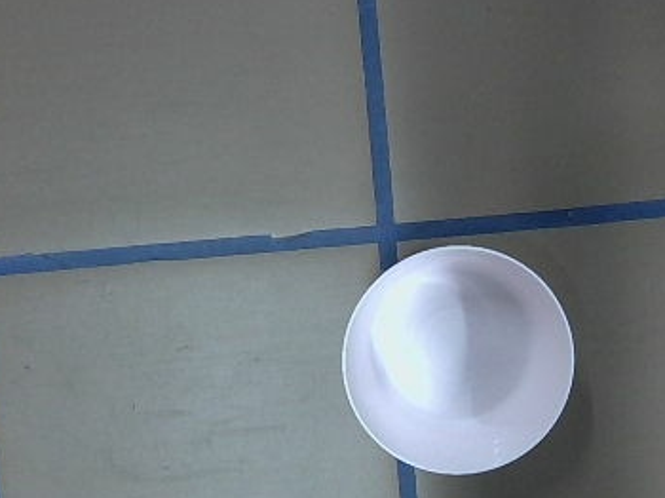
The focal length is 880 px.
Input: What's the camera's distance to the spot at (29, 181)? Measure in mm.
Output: approx. 502 millimeters
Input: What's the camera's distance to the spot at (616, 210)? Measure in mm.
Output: approx. 476 millimeters
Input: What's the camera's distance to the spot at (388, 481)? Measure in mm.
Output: approx. 501 millimeters
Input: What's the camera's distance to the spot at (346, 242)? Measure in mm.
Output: approx. 491 millimeters
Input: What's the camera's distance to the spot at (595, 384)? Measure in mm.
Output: approx. 486 millimeters
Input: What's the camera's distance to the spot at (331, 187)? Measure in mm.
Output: approx. 489 millimeters
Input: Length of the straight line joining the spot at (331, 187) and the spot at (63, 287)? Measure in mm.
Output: approx. 160 millimeters
